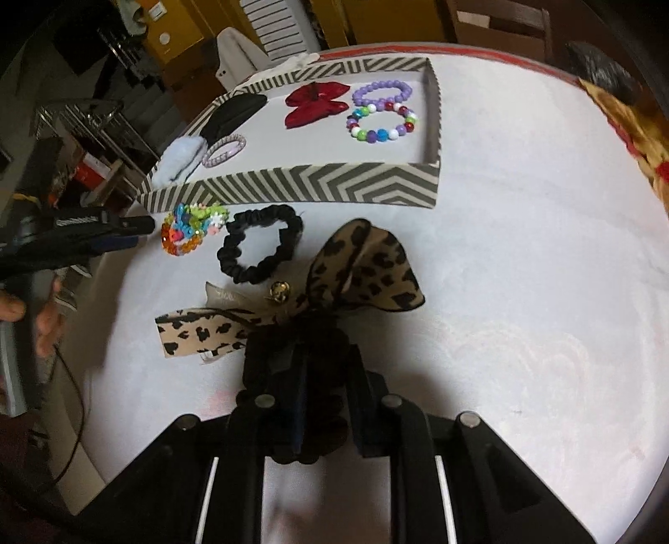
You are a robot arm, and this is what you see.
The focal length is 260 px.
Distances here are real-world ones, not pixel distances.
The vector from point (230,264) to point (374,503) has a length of 17.3cm.
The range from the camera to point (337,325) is 13.8cm.
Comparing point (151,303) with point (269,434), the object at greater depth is point (151,303).
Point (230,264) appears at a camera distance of 17.1cm.
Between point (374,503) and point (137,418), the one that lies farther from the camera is point (137,418).
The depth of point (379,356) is 12.5cm.
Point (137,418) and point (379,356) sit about 20.4cm from each other.
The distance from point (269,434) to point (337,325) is 7.9cm.
